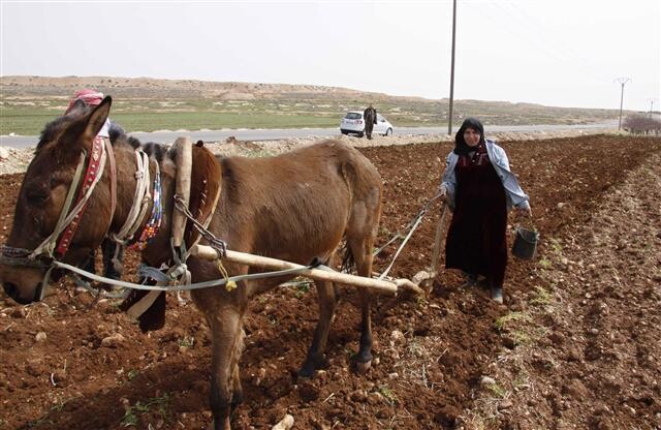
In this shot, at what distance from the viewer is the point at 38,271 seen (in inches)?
108

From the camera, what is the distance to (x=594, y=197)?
456 inches

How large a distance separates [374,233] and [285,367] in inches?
55.3

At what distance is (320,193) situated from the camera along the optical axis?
4.10m

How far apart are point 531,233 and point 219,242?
486 centimetres

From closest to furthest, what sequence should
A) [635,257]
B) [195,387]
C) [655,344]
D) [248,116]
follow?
1. [195,387]
2. [655,344]
3. [635,257]
4. [248,116]

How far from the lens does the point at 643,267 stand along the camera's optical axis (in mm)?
7309

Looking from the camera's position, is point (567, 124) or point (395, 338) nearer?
point (395, 338)

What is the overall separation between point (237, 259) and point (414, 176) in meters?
11.0

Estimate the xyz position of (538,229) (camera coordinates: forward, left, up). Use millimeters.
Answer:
(8984, -3421, -246)

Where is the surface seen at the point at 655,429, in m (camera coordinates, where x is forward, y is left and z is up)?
(3.97, -2.36, -1.56)

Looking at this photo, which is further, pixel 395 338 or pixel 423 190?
pixel 423 190

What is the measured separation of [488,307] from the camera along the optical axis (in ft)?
18.9

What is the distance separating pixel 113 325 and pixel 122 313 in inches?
10.2

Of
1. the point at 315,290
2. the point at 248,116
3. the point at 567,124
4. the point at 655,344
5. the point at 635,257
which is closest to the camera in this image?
the point at 655,344

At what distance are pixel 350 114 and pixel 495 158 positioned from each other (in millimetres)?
23333

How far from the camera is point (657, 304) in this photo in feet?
19.7

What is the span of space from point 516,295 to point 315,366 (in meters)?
2.77

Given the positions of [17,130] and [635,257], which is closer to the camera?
[635,257]

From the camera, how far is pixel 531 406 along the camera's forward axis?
13.8 ft

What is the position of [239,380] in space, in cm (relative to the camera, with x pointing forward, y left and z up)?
(399, 67, -121)

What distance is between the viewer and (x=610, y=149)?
23625mm

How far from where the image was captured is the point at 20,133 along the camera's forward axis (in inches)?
1044
